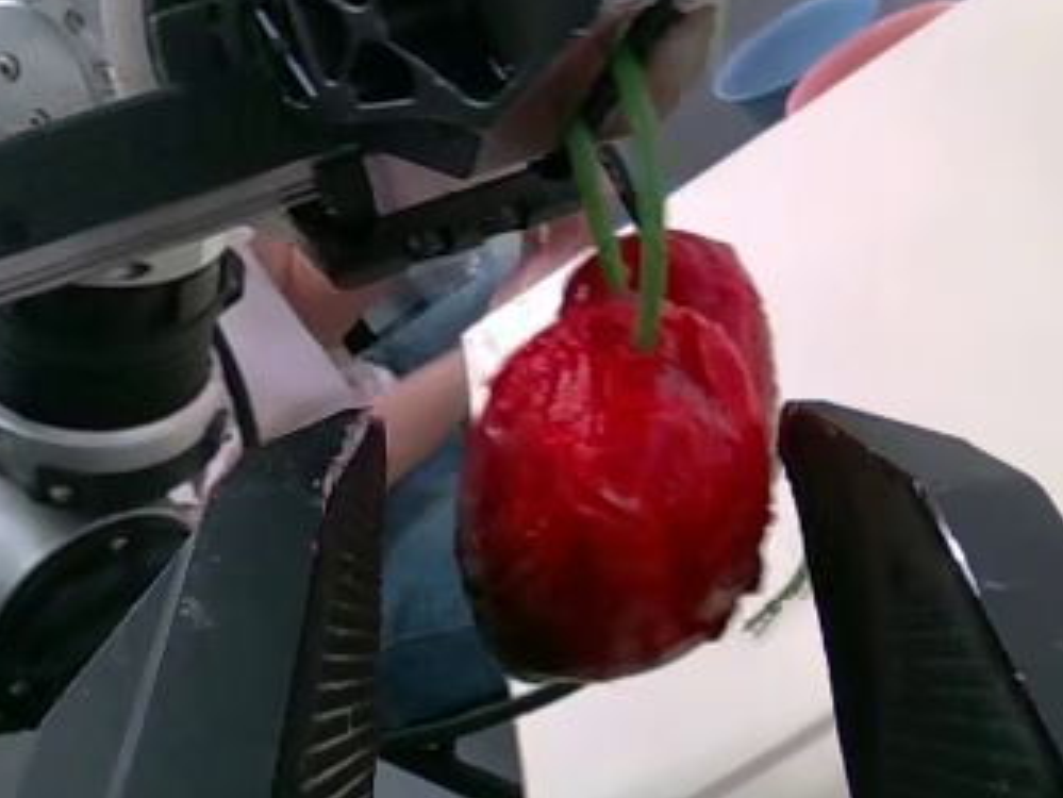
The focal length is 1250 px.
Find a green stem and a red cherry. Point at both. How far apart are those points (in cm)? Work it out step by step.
Green stem: pixel (636, 97), depth ≈ 8.2 cm
Red cherry: pixel (620, 464), depth ≈ 8.8 cm
Offset across the image ≈ 2.5 cm
Depth offset = 8.8 - 8.2 = 0.6 cm
Straight-line distance = √(offset across the image² + depth offset²) = √(2.5² + 0.6²) = 2.6 cm
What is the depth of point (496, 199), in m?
0.147
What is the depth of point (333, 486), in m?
0.077
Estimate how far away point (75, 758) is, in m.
0.061
